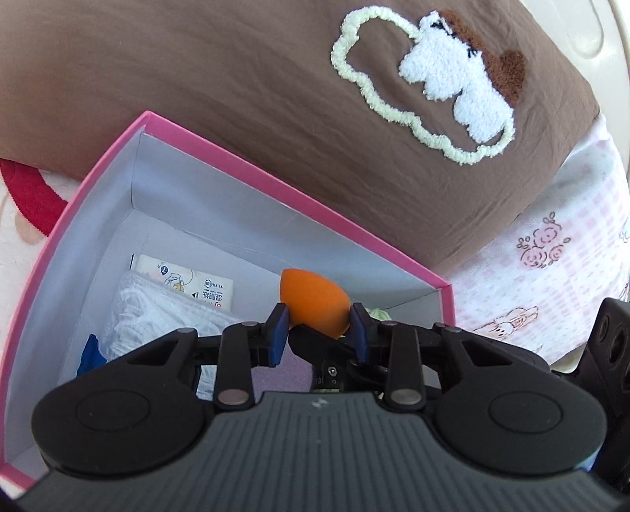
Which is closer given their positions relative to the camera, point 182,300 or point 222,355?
point 222,355

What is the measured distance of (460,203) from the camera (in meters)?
0.219

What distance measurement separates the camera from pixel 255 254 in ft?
0.812

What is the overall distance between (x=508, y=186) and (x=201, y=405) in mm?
268

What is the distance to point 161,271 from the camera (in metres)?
0.189

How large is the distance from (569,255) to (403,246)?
27.5 centimetres

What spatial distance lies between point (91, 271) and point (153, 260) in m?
0.050

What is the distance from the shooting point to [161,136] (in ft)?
0.484

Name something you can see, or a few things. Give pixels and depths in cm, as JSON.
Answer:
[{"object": "blue scrap", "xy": [91, 353], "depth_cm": 13.5}, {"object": "white crinkled pack", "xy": [158, 311], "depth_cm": 15.1}, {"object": "sponge", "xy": [313, 297], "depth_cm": 16.0}, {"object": "printed tissue packet", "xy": [189, 282], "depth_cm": 20.0}, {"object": "brown pillow", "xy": [236, 79], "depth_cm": 14.8}, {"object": "pink box", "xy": [276, 185], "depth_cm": 17.7}]

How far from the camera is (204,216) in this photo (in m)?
0.209

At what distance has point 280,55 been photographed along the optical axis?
0.478 feet

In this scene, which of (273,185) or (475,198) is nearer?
(273,185)

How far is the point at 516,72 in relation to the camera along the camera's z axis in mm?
161

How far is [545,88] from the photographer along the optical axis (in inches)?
6.59

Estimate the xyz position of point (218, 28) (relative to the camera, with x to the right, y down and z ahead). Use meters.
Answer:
(-0.057, -0.124, 0.129)

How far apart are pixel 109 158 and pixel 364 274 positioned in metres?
0.210

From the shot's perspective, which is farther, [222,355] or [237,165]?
[237,165]

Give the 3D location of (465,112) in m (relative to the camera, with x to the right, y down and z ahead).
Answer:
(0.104, -0.092, 0.174)
